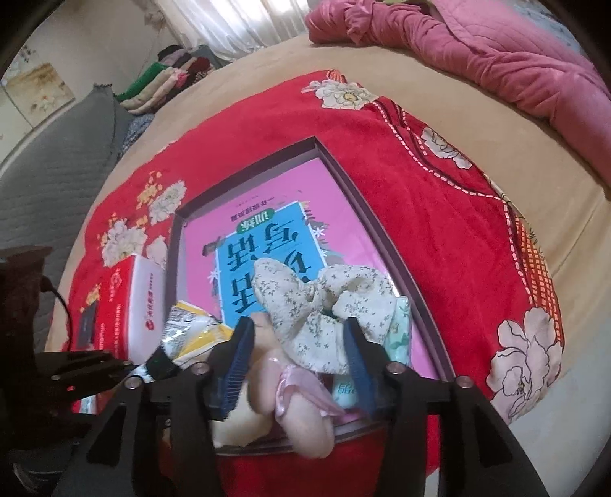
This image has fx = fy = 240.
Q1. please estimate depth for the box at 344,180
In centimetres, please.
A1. 23.1

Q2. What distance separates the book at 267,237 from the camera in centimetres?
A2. 25.2

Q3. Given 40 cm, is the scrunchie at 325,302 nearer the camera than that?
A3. yes

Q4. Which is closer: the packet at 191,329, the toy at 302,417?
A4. toy

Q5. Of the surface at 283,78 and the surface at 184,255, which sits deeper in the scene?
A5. surface at 283,78

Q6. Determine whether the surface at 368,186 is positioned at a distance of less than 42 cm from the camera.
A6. yes

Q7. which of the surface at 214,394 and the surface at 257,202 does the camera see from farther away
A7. surface at 257,202

